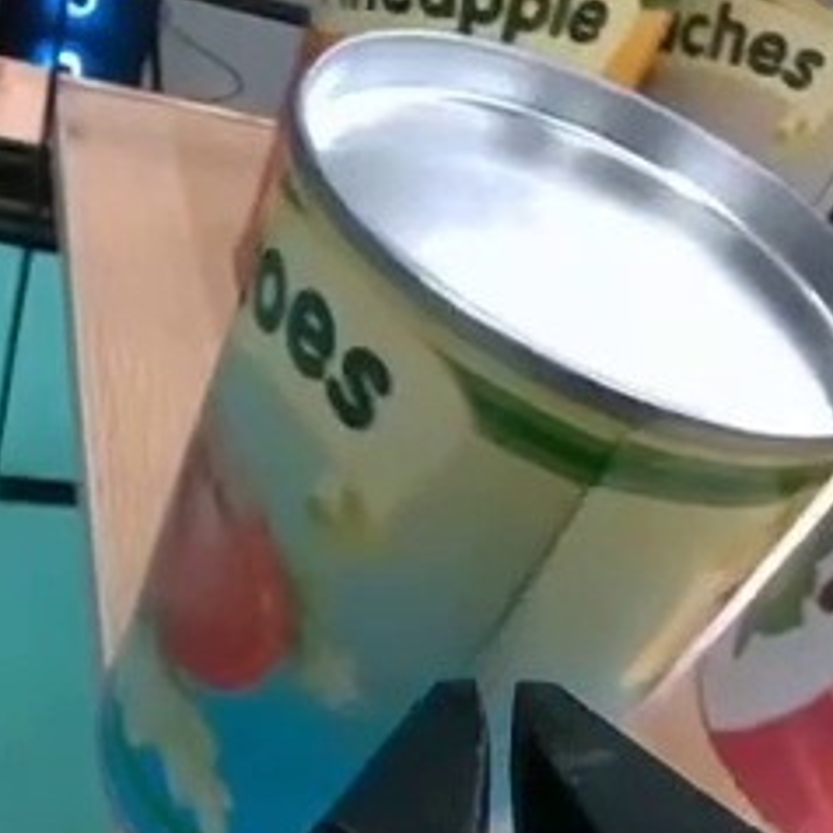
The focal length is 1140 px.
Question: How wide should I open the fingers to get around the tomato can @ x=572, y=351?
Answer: Maybe 59mm.

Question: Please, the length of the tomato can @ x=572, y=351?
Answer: Maybe 112mm.

